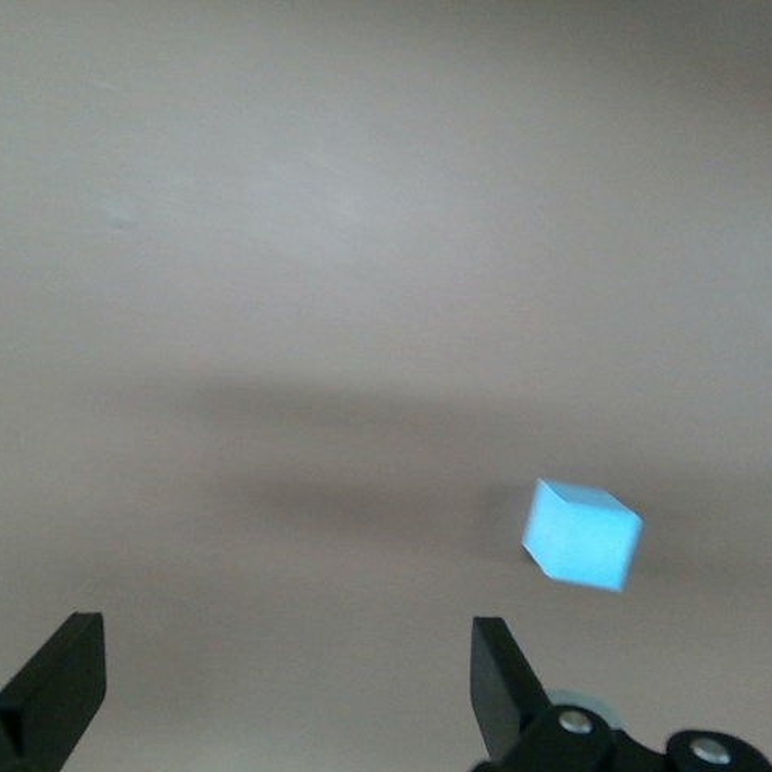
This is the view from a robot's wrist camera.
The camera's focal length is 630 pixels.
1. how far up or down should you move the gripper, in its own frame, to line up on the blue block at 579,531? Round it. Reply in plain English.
The up/down offset of the blue block at 579,531 from the tool axis, in gripper coordinates, is 3 in down.
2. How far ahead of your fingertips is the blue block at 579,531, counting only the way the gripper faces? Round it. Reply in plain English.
For the fingertips to be even with the blue block at 579,531, the arm must advance 12 in.
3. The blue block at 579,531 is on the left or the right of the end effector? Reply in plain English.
The blue block at 579,531 lies to the gripper's right.
